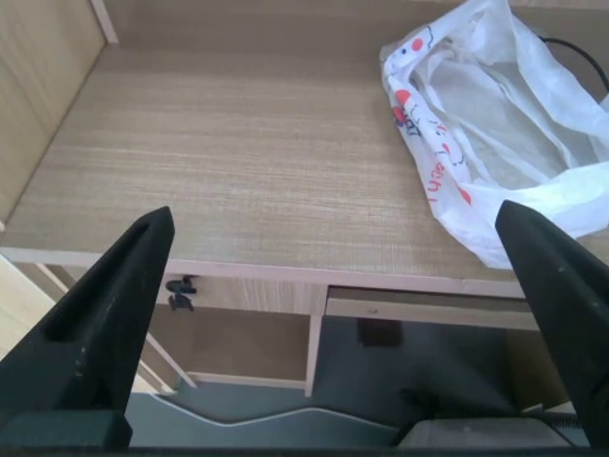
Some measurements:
nearer item, the bag at <497, 127> vs pixel <118, 191>	Pixel <118, 191>.
